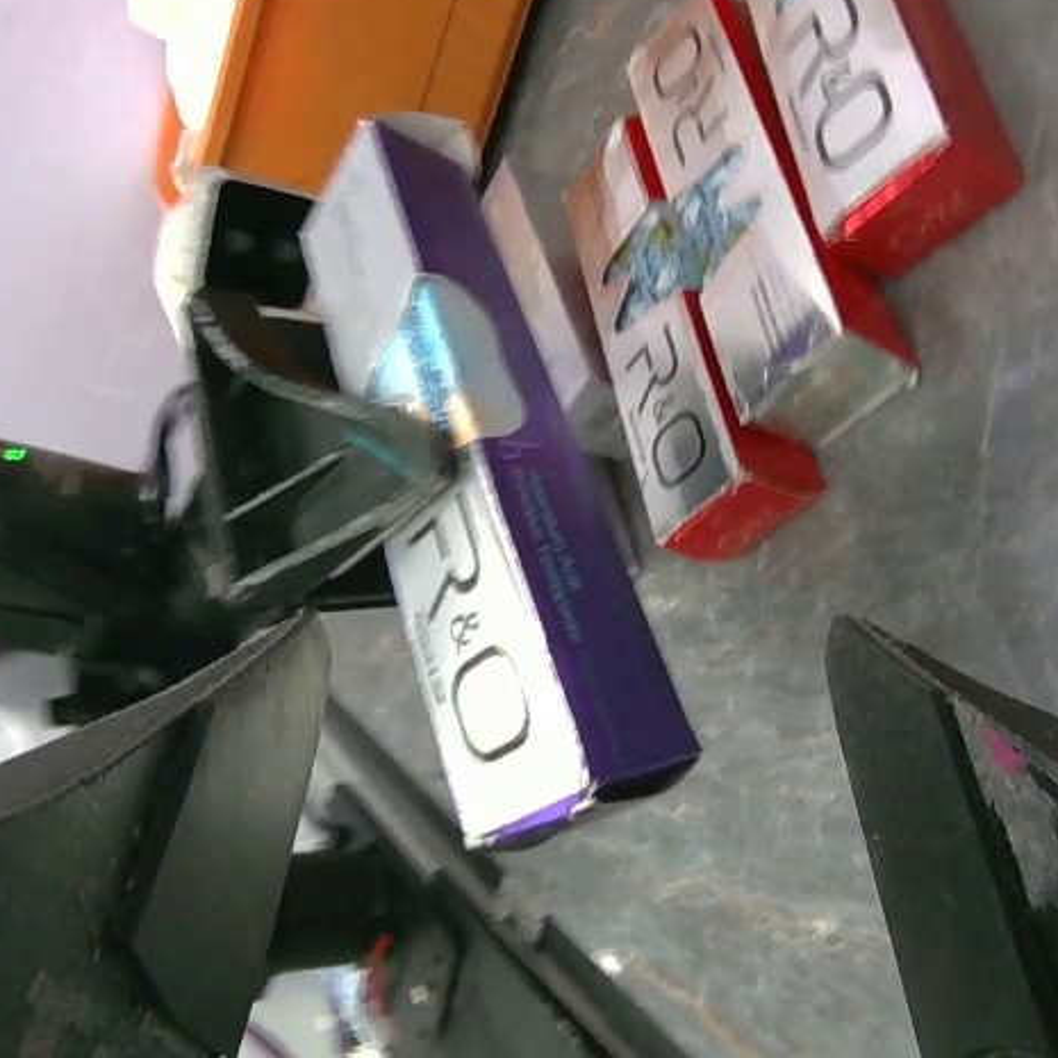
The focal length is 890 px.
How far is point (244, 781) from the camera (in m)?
0.112
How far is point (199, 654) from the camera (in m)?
0.351
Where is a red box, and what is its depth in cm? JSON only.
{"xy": [895, 126], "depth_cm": 24.8}
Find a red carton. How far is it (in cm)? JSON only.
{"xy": [813, 351], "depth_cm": 26.1}
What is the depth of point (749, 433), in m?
0.292
